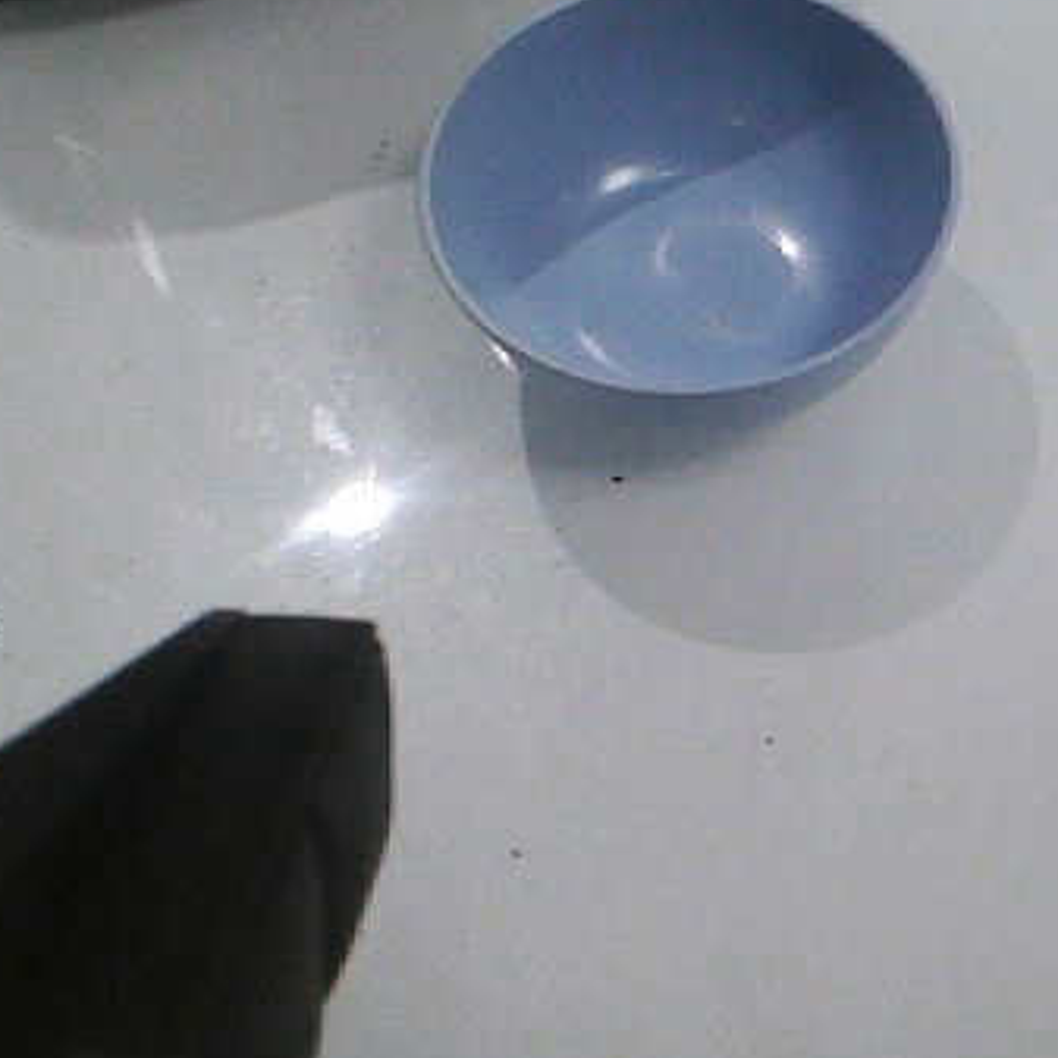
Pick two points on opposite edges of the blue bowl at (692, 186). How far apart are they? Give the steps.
True size ≈ 13.2 cm
Edges: (419, 186), (955, 186)
Apparent size = 955 − 419 = 536 px
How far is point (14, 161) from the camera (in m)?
0.458
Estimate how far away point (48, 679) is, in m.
0.370
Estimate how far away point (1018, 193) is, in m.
0.446
